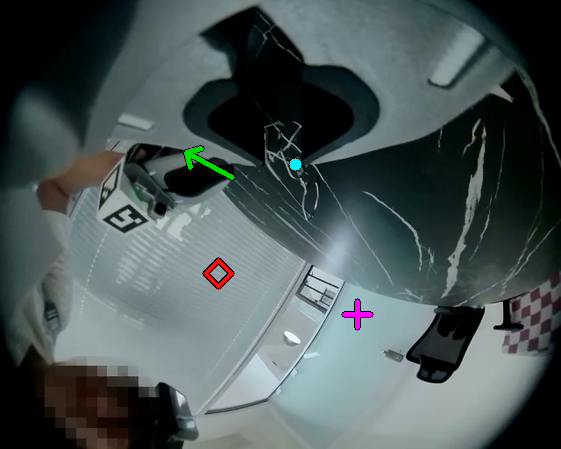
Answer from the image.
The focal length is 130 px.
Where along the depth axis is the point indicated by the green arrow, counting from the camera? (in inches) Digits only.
4.6
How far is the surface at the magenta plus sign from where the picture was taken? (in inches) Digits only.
44.9
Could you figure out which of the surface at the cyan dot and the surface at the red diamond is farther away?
surface at the red diamond
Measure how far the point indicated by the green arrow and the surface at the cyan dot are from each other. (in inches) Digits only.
5.3
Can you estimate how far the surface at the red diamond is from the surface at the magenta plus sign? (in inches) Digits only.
58.0
